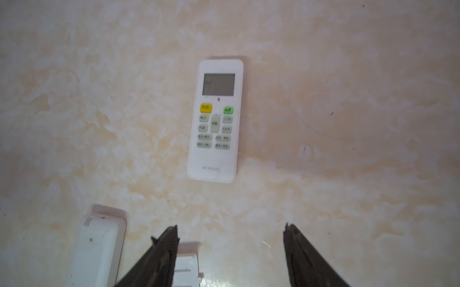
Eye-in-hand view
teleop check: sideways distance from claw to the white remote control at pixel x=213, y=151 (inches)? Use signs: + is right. -0.6
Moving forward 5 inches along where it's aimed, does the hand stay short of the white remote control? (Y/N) N
